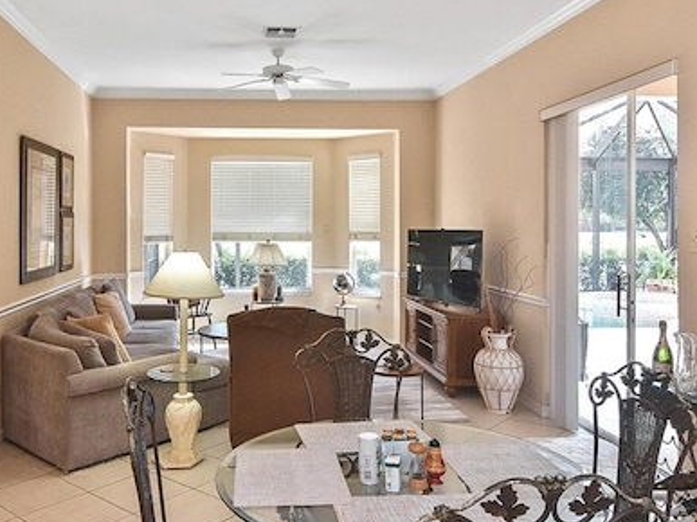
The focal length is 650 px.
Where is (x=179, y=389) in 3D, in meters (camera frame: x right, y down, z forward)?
(-1.06, 0.80, 4.03)

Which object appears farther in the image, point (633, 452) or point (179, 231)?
point (179, 231)

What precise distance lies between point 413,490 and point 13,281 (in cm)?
367

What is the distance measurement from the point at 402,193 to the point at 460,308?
79.4 inches

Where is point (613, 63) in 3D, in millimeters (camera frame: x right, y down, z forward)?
(1609, -1200, 4021)

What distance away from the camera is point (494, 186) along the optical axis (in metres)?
5.77

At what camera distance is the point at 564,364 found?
4.84 meters

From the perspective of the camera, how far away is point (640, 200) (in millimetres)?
4082

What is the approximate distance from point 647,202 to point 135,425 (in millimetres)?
3366

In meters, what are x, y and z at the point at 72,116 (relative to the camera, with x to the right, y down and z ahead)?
(-2.62, -1.37, 6.14)

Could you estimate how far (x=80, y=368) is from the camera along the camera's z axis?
12.3 feet

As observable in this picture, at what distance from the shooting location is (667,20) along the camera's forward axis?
3534mm

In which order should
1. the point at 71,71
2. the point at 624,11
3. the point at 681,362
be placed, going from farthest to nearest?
the point at 71,71
the point at 624,11
the point at 681,362

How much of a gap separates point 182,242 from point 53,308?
3.50 metres

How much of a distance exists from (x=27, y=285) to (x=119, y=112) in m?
2.79

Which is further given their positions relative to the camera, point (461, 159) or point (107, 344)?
point (461, 159)

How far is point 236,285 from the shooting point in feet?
27.5

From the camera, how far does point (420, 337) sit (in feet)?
21.0

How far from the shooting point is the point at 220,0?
4.30 meters

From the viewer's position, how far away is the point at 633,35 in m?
3.83

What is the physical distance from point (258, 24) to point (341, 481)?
3756 mm

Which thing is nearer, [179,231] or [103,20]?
[103,20]

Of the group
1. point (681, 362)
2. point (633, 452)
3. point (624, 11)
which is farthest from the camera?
point (624, 11)
